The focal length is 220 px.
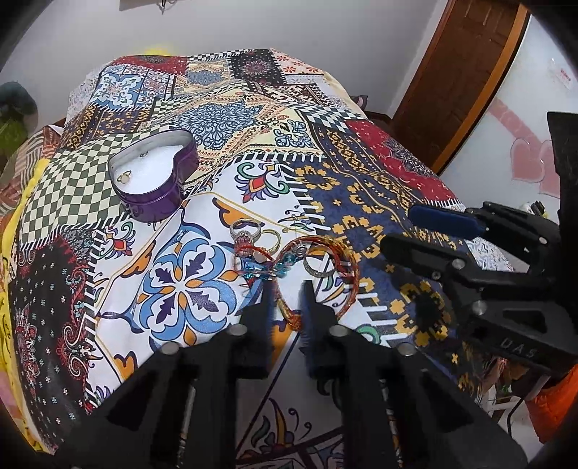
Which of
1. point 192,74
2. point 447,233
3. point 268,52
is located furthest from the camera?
point 268,52

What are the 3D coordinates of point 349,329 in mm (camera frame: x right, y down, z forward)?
(24, 39, 82)

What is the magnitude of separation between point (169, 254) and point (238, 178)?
8.1cm

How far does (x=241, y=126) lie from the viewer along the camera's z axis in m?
0.250

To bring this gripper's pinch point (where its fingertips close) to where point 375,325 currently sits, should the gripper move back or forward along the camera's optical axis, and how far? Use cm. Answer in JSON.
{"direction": "back", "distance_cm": 2.5}

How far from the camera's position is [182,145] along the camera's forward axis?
0.206 meters

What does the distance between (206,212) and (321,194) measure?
0.298ft

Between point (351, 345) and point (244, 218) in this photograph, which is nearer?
point (351, 345)

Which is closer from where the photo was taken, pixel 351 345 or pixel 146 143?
pixel 351 345

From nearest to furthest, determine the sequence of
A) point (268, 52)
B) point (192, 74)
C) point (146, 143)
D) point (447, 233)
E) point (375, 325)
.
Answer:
point (375, 325) → point (447, 233) → point (146, 143) → point (192, 74) → point (268, 52)

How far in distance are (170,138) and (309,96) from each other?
1.453ft

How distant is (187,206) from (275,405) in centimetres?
16.0

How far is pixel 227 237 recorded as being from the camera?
14.2 cm

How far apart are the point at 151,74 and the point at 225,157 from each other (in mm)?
463

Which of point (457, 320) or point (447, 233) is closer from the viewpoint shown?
point (457, 320)

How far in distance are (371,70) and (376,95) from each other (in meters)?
0.296

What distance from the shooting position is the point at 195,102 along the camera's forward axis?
0.960ft

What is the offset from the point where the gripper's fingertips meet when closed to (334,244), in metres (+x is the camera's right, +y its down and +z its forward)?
(0.031, -0.027, 0.018)

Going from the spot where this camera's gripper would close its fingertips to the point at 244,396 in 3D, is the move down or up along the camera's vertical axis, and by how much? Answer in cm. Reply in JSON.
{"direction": "down", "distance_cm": 3.8}

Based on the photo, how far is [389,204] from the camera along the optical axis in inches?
7.05

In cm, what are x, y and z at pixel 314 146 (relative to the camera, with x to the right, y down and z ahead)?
(2.7, -9.7, 23.6)

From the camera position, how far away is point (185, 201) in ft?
0.610

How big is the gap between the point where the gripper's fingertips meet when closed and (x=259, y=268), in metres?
0.022

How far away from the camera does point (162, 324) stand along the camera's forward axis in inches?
3.99

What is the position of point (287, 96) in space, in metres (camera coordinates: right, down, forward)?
(-0.006, -0.279, 0.393)

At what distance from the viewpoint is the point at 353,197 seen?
0.183 metres

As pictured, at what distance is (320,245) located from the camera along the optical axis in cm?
14.9
